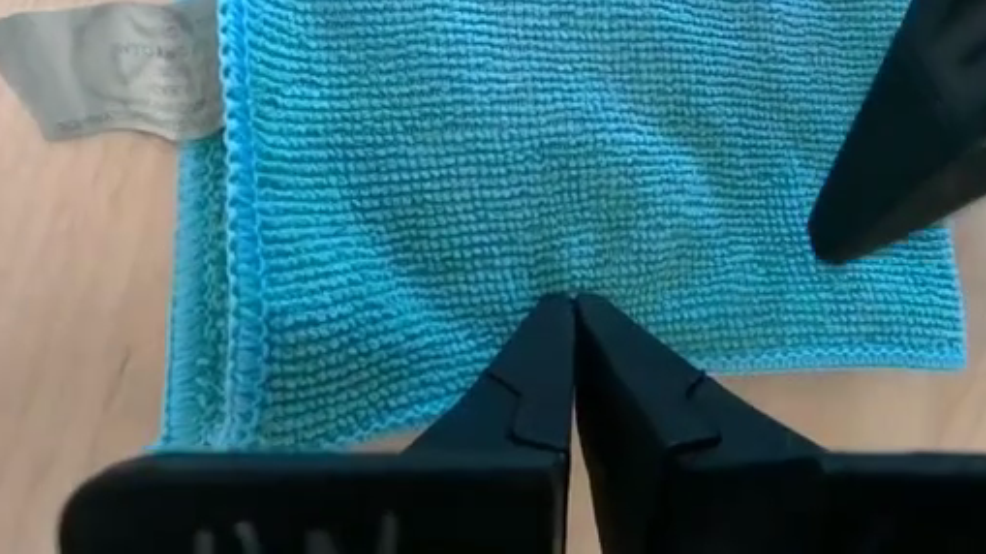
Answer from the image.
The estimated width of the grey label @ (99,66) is 2 cm.
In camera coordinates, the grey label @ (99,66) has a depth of 9 cm.
